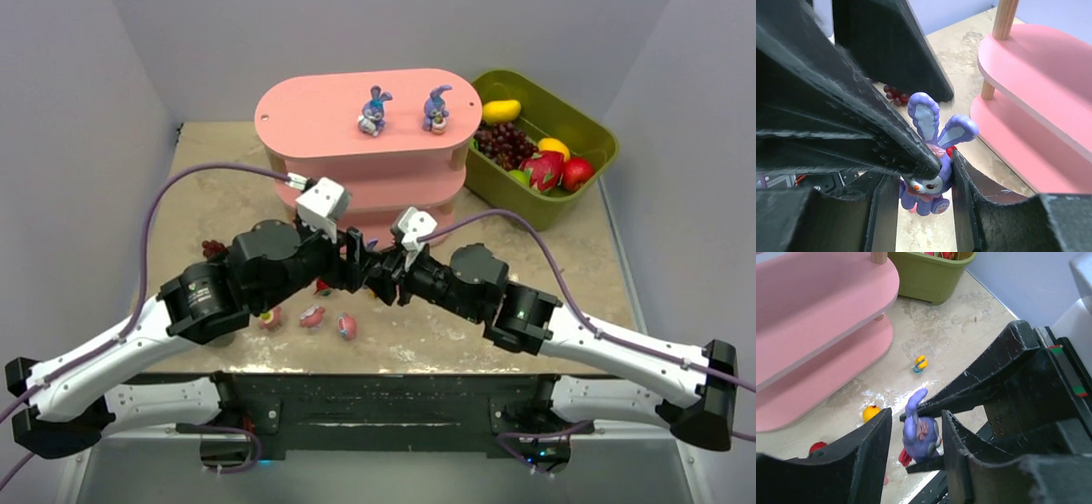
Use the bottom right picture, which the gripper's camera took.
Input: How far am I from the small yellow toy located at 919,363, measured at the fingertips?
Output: About 34.1 centimetres straight-line.
